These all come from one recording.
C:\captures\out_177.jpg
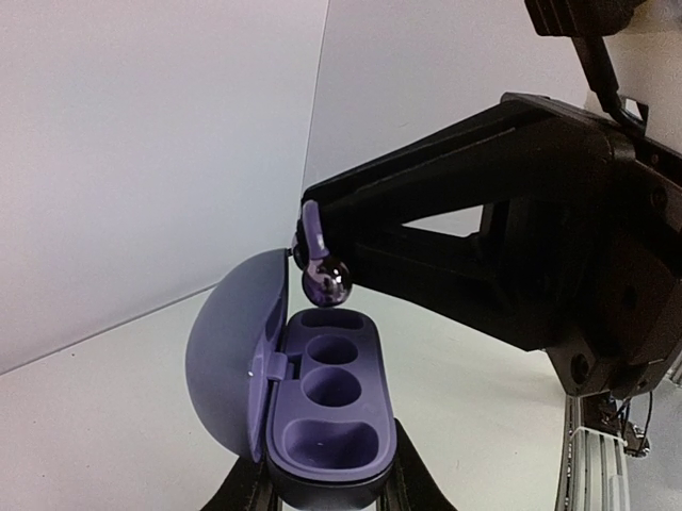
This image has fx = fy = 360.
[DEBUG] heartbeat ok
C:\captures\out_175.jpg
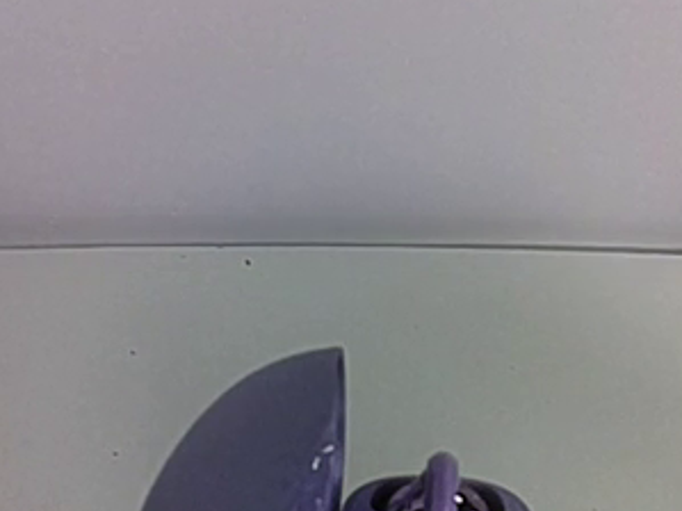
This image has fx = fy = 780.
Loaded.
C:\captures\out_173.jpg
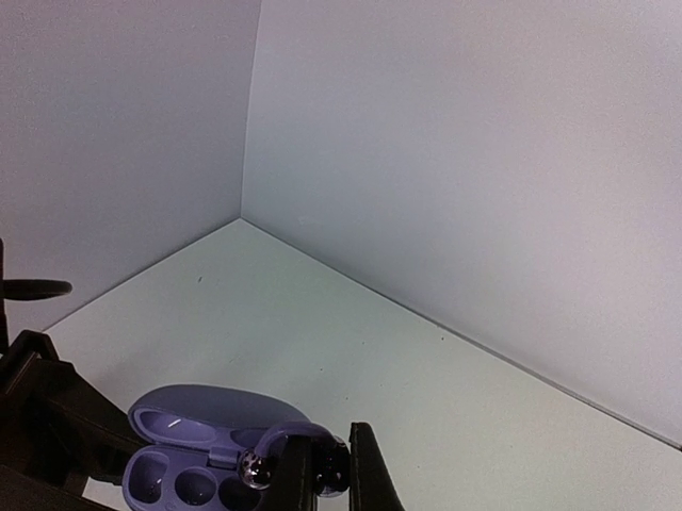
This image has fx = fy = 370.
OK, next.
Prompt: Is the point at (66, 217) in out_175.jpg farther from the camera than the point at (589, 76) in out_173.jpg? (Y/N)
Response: Y.

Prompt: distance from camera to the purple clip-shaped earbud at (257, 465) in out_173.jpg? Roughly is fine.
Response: 0.09 m.

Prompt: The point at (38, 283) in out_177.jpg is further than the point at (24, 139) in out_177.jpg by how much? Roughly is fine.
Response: 0.08 m.

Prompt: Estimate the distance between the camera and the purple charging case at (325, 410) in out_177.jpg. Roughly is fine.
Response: 0.07 m.

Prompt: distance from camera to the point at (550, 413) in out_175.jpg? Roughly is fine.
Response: 0.55 m.

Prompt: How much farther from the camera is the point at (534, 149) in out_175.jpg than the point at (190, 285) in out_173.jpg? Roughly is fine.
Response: 0.13 m.

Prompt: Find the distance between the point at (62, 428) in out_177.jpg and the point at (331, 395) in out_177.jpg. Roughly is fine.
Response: 0.46 m.

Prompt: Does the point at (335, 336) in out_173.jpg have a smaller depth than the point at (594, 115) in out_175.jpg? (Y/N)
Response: Y.

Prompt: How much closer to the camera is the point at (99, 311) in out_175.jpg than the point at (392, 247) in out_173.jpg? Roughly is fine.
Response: 0.11 m.

